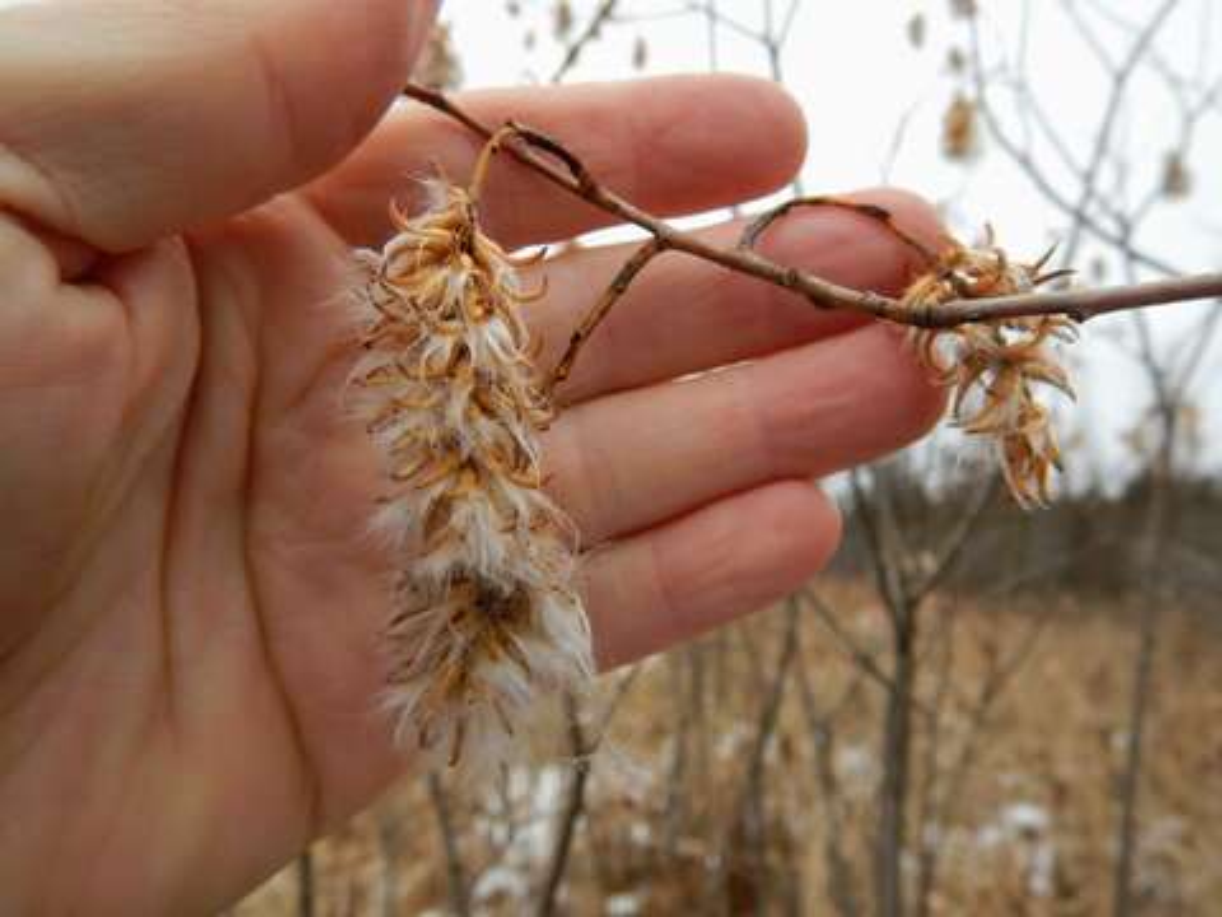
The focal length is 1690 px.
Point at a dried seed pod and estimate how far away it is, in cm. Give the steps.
Pixel: (464, 487)
Edge pixels: (434, 182), (495, 762)
Apparent size = √((495 − 434)² + (762 − 182)²) = 583 px
Actual size ≈ 6.8 cm
Depth = focal length × actual size ÷ apparent size = 1690 × 6.8 ÷ 583 = 19.7 cm
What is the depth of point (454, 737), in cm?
20.1
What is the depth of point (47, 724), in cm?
24.0
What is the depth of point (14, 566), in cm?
22.1
